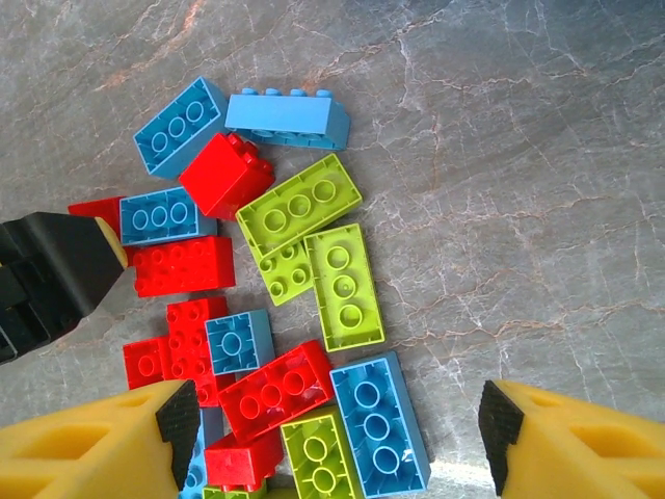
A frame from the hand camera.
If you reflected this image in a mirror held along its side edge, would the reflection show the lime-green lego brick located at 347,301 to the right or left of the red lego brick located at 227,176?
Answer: Left.
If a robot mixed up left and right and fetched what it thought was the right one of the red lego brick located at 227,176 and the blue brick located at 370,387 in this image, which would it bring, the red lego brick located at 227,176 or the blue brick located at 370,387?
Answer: The red lego brick.
